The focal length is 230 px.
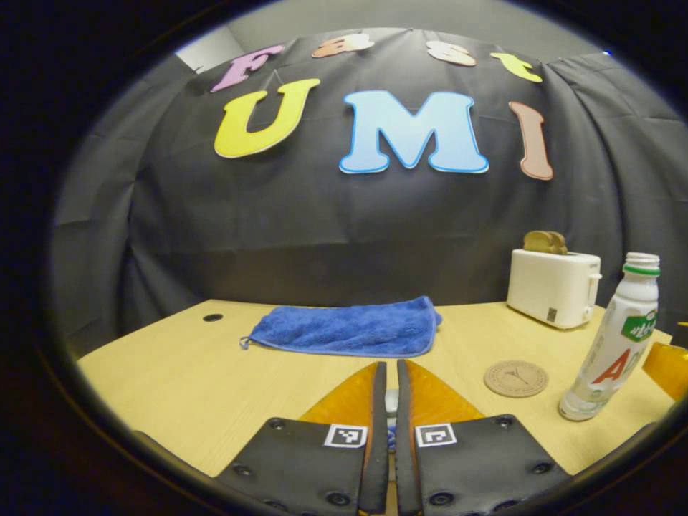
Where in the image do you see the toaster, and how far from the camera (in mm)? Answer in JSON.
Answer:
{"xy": [552, 287], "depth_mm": 333}

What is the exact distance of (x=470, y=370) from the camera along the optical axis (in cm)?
26.6

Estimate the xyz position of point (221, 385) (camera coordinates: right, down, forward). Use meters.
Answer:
(-0.196, 0.206, 0.256)

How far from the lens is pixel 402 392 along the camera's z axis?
0.297 ft

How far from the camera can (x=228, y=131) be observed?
0.571m

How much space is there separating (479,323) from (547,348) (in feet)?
0.611

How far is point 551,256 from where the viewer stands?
0.338 m

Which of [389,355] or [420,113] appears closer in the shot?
[389,355]

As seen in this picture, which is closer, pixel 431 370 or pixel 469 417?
pixel 469 417

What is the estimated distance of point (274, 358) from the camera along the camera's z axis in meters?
0.356

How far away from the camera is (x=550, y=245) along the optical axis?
0.361m

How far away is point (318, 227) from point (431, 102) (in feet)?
1.775

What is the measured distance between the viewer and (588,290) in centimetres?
26.1

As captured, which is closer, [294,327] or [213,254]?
[294,327]

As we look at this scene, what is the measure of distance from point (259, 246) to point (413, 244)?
1.370 ft

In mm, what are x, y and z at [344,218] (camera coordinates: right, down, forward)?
(-1, -112, 580)

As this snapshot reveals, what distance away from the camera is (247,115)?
56.7 cm

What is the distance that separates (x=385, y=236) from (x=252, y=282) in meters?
0.410
